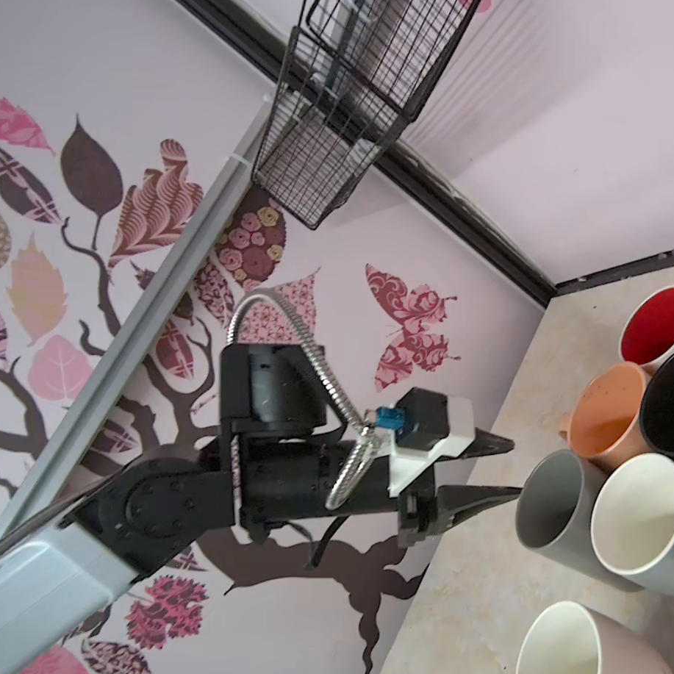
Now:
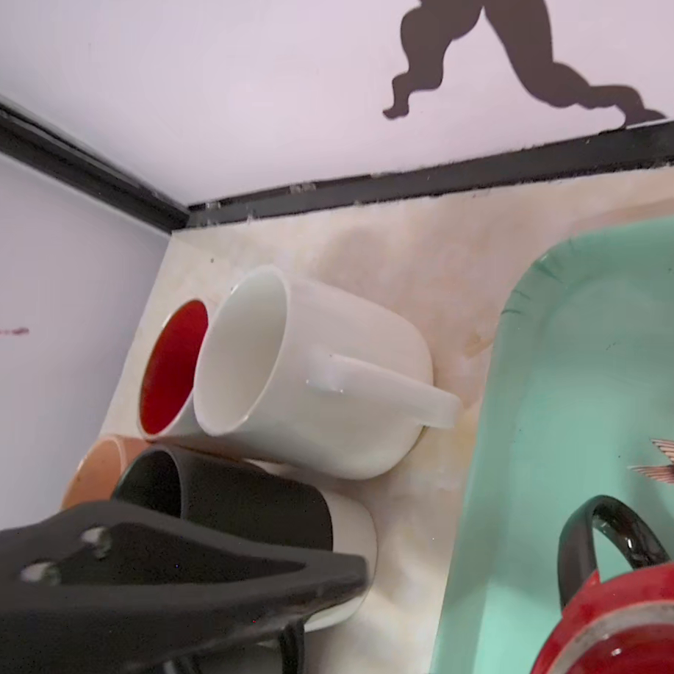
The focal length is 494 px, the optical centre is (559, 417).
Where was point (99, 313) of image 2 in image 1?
[495, 352]
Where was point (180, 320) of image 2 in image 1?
[655, 300]
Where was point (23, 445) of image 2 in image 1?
hidden
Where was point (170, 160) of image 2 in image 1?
[572, 246]
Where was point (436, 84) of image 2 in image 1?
out of view
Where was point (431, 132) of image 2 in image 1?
out of view
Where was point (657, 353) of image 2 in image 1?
out of view
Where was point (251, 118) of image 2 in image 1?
[664, 203]
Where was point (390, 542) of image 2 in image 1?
out of view
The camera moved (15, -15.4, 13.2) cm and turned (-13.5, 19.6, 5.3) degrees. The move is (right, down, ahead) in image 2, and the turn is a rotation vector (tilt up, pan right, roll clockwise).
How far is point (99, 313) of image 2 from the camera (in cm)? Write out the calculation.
Match in image 1: (495, 352)
Lens distortion: small, but non-square pixels can throw off triangulation
Depth by eye ≈ 59.1 cm
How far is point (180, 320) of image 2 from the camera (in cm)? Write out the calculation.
Match in image 1: (655, 300)
Lens distortion: small, but non-square pixels can throw off triangulation
Depth by eye ≈ 30.0 cm
